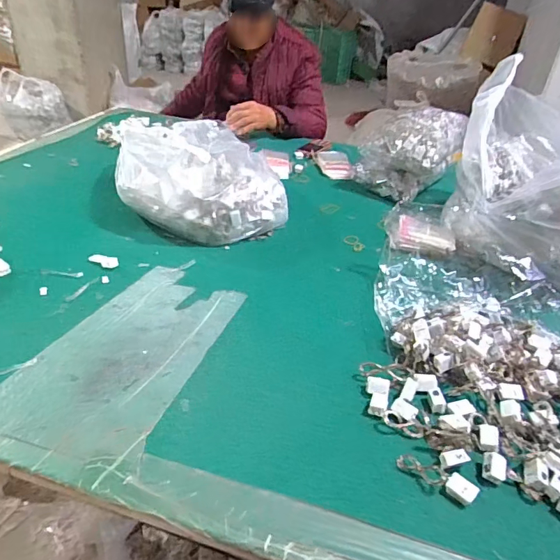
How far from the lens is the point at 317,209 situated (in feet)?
3.340

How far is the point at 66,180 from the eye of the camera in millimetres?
1036

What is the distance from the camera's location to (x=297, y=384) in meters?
0.583

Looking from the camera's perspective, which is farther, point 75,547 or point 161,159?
point 75,547

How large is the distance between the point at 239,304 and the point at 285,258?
0.176 m

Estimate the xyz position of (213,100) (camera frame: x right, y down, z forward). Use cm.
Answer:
(-24.8, -66.8, 167.8)

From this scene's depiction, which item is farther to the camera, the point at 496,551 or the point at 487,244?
the point at 487,244

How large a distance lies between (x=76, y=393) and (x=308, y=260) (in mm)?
453

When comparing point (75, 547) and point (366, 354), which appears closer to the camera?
point (366, 354)

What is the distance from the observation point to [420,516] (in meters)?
0.441

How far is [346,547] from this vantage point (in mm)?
409

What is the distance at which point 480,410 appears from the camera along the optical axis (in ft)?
1.820

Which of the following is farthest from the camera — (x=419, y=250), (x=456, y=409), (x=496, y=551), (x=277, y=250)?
(x=277, y=250)

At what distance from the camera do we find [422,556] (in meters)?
0.409

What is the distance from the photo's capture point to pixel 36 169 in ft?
3.529

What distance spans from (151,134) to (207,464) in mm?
656

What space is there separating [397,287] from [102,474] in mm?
492

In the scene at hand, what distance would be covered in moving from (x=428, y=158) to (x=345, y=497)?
2.508ft

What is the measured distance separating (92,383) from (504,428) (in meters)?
0.491

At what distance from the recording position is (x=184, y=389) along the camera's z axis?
0.552 m

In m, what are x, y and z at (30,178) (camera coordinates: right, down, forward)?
(-0.568, -0.231, 1.025)

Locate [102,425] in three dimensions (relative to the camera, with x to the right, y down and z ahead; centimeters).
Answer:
(-19.7, 16.2, 49.9)

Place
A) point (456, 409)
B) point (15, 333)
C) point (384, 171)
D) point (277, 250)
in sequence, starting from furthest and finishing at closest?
point (384, 171) > point (277, 250) > point (15, 333) > point (456, 409)
